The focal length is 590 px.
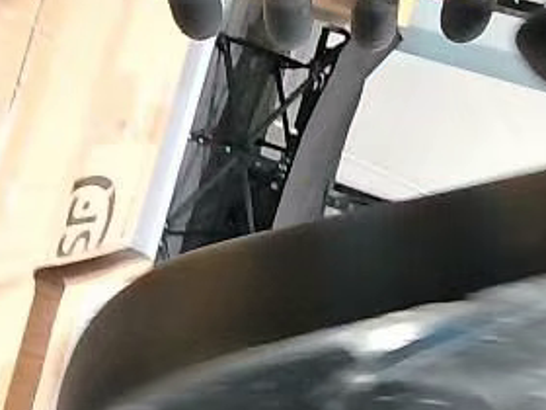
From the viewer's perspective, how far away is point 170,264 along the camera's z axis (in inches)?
4.29

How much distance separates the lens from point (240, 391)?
100 millimetres

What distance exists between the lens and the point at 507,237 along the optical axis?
0.09 metres

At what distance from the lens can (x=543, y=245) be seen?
0.09m

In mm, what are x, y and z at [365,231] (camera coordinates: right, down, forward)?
(16, 4, 99)

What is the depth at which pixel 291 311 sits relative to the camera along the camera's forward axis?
9.6 centimetres

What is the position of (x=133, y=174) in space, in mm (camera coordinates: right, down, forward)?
(-114, -27, 500)

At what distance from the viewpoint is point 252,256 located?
3.97 inches

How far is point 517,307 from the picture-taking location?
9.0 cm

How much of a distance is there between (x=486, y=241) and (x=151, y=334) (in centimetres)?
5.5

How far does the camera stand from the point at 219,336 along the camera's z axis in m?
0.10

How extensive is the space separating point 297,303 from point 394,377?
0.065 feet

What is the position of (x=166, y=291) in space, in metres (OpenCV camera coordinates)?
(-0.017, 0.014, 0.102)

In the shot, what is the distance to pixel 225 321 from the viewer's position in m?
0.10
